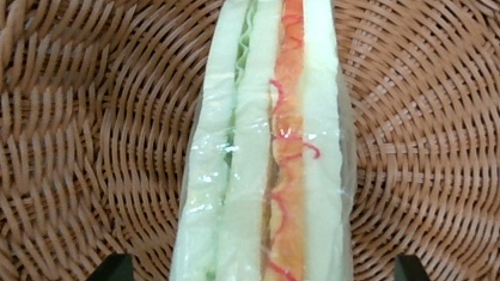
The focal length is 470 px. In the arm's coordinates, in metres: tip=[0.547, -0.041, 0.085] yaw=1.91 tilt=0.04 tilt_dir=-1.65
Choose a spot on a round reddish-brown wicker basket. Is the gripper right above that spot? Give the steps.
Round reddish-brown wicker basket: at (489, 98)
Going straight down, the gripper lands at: (267, 264)
Offset right in the image ≈ 0.101 m
Offset up in the image ≈ 0.050 m
Image right, in the arm's axes = (cos(yaw), sin(yaw)) = (cos(1.91), sin(1.91)) = (-0.333, 0.943)
Image up, in the arm's axes = (-sin(yaw), cos(yaw)) = (-0.943, -0.333)
Move = offset right × image right + offset up × image up = 0.101 × (-0.333, 0.943) + 0.050 × (-0.943, -0.333) = (-0.081, 0.079) m
New position = tip + move = (0.547, -0.041) + (-0.081, 0.079) = (0.466, 0.038) m
Length of the move = √((-0.081)² + 0.079²) = 0.113 m
Lined up (within 0.02 m)? 0.113 ≥ 0.02, so no
